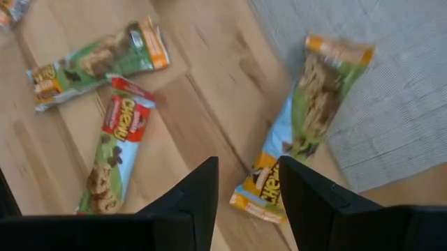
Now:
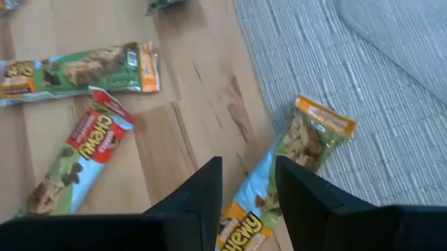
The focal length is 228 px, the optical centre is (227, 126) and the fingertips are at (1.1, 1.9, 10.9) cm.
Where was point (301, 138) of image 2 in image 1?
[317, 77]
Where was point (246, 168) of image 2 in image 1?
[268, 120]
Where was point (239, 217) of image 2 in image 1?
[270, 164]
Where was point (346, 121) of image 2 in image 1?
[362, 50]
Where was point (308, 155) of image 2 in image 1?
[327, 92]
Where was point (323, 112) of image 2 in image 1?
[337, 46]
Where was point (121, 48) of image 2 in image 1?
[124, 31]
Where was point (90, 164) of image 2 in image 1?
[127, 145]
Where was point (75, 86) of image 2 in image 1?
[94, 78]
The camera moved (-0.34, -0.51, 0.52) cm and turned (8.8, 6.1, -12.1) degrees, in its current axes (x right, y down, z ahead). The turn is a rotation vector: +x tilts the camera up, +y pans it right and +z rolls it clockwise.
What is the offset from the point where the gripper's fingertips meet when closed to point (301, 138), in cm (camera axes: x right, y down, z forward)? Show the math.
In image 1: (317, 77)
Lens distortion: small
Corrected for the turn = (317, 77) rotated by (-8.8, -6.1, 12.1) degrees = (293, 130)
Disparity in x = 293 - 301 = -8 px, too small to triangulate
Depth ~ 14.7 cm
Right of the camera = (x - centre x) * depth / focal length = (301 - 227) * 14.7 / 228 = 4.8 cm
Down from the camera = (y - centre y) * depth / focal length = (138 - 126) * 14.7 / 228 = 0.8 cm
Offset = (right, down, depth) - fingertips = (4.8, 0.8, 14.7) - (1.1, 1.9, 10.9) = (3.7, -1.1, 3.8) cm
Would the fingertips close on that exact spot? no
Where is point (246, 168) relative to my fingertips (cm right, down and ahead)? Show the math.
In image 1: (268, 120)
Lens distortion: small
Corrected for the turn = (268, 120) rotated by (-8.8, -6.1, 12.1) degrees = (240, 161)
Disparity in y = 161 - 168 = -7 px, too small to triangulate
Depth ~ 16.0 cm
Right of the camera = (x - centre x) * depth / focal length = (246 - 227) * 16.0 / 228 = 1.3 cm
Down from the camera = (y - centre y) * depth / focal length = (168 - 126) * 16.0 / 228 = 2.9 cm
Offset = (right, down, depth) - fingertips = (1.3, 2.9, 16.0) - (1.1, 1.9, 10.9) = (0.2, 1.0, 5.1) cm
Would the fingertips close on that exact spot? no
